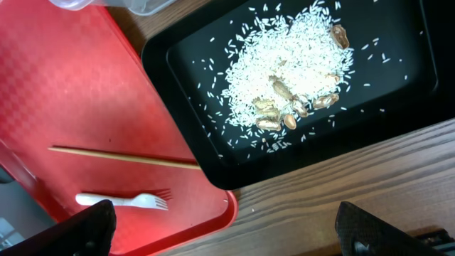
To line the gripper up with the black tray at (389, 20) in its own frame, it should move 15.5 cm right and 7.4 cm up.
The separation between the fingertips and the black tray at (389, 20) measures 24.1 cm.
